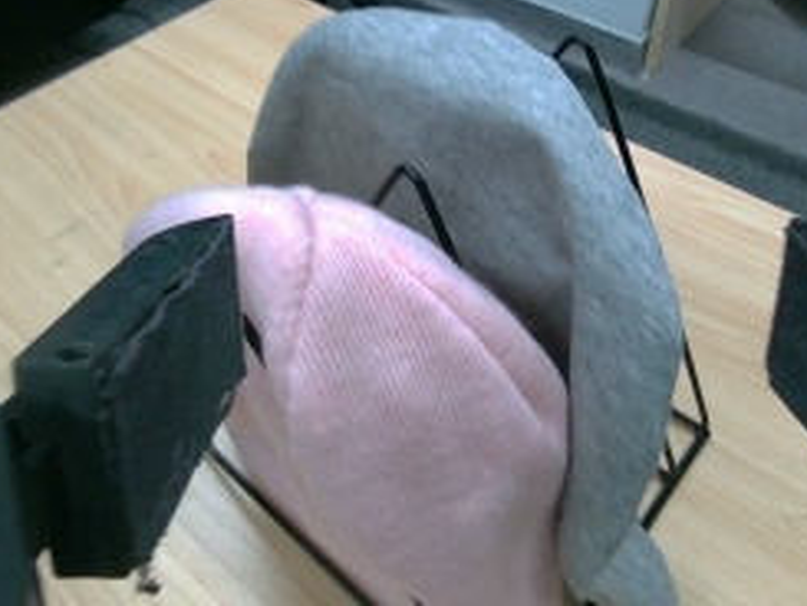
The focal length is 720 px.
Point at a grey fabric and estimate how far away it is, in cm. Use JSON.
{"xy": [423, 90], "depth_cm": 22.3}
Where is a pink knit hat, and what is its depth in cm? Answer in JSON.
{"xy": [400, 416], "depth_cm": 17.1}
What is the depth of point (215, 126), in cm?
49.8
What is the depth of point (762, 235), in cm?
42.4
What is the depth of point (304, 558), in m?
0.30
